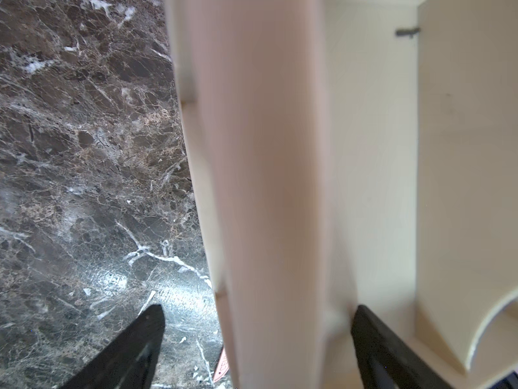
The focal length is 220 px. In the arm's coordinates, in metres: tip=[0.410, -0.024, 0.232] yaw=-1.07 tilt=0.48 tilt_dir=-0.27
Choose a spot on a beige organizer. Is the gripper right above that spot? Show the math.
Beige organizer: pixel (426, 147)
Spot straight below the gripper: (202, 212)
Offset right in the picture ≈ 0.068 m
Offset up in the picture ≈ 0.069 m
Picture right, in the arm's axes = (cos(yaw), sin(yaw)) = (cos(-1.07), sin(-1.07)) = (0.480, -0.877)
Picture up, in the arm's axes = (-sin(yaw), cos(yaw)) = (0.877, 0.480)
Move = offset right × picture right + offset up × picture up = 0.068 × (0.480, -0.877) + 0.069 × (0.877, 0.480) = (0.093, -0.027) m
Goal = tip + move = (0.410, -0.024) + (0.093, -0.027) = (0.503, -0.051) m
Length of the move = √(0.093² + (-0.027)²) = 0.097 m
Lined up (within 0.02 m)? 0.097 ≥ 0.02, so no
